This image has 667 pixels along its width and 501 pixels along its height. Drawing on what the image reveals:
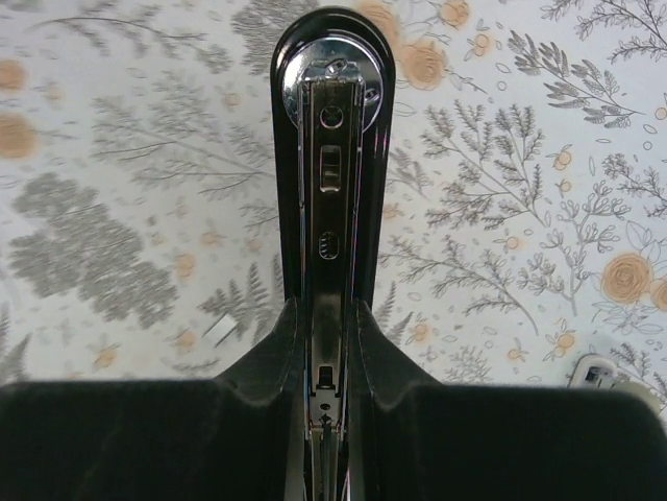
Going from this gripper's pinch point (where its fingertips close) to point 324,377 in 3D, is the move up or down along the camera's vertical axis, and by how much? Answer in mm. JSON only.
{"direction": "down", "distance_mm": 22}

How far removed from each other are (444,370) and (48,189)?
31.9 cm

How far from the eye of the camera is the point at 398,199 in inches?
11.50

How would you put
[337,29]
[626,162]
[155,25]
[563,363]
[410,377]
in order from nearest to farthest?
[410,377]
[337,29]
[155,25]
[626,162]
[563,363]

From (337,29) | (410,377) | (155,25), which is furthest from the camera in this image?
(155,25)

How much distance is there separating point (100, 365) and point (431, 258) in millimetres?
264

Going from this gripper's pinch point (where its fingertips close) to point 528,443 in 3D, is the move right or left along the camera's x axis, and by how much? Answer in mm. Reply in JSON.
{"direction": "right", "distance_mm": 16}

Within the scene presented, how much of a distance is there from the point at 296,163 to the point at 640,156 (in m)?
0.292

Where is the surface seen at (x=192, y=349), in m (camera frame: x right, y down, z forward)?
(-0.108, 0.071, 0.310)

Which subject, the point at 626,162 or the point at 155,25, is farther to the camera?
the point at 626,162

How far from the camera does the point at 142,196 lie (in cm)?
28.5

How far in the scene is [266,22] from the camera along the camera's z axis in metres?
0.264

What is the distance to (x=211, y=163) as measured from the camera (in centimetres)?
28.2

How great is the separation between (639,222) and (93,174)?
396 millimetres

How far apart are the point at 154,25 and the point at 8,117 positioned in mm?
116

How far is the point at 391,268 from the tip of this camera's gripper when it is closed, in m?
0.160

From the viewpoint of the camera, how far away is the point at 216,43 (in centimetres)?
26.6

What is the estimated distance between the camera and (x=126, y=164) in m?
0.280

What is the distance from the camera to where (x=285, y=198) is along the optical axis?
128 mm

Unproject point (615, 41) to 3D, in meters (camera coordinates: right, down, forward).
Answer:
(0.191, -0.145, 0.275)

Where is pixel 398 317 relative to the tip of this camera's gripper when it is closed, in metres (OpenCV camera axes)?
(0.050, 0.028, 0.162)

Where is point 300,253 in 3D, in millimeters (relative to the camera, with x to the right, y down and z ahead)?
(-11, -1, 131)

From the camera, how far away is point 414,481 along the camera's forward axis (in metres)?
0.041

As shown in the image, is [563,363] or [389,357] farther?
[563,363]

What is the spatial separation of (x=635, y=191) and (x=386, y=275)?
193mm

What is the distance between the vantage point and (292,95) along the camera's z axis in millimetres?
115

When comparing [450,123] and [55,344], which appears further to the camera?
[55,344]
